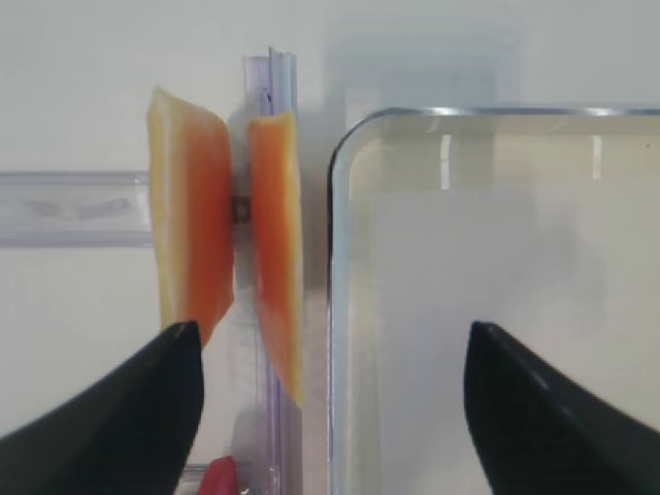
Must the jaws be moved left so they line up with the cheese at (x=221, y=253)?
Yep
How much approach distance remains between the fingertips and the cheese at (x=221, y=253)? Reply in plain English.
Moving straight along its axis, the tool tip reaches the level of the cheese at (x=221, y=253) after 8.1 cm.
